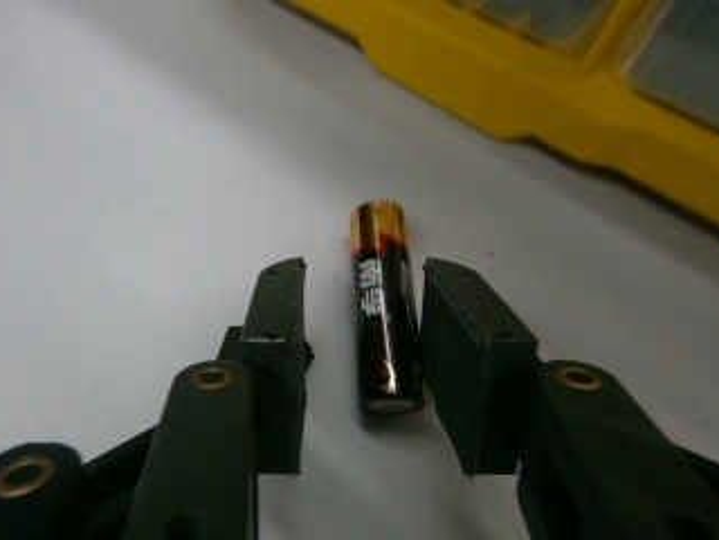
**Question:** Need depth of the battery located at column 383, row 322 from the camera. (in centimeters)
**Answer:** 8.9 centimeters

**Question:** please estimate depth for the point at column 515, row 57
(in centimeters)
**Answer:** 13.8 centimeters

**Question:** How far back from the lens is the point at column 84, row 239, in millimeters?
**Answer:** 118 millimeters

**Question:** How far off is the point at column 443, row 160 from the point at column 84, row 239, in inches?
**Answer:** 4.0 inches

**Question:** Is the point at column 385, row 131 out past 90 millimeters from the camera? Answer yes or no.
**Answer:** yes

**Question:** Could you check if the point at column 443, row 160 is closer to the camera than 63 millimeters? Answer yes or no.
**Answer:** no

